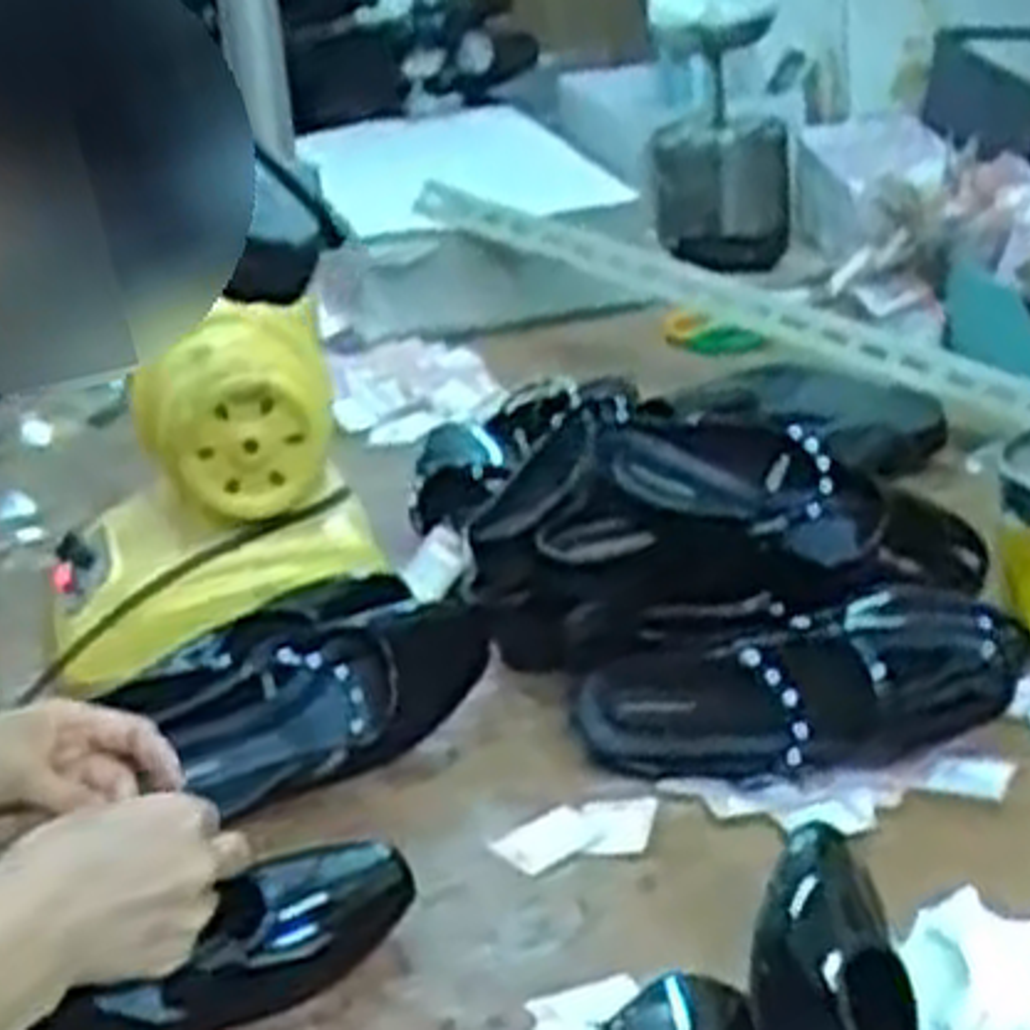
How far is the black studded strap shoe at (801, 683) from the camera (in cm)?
102.2
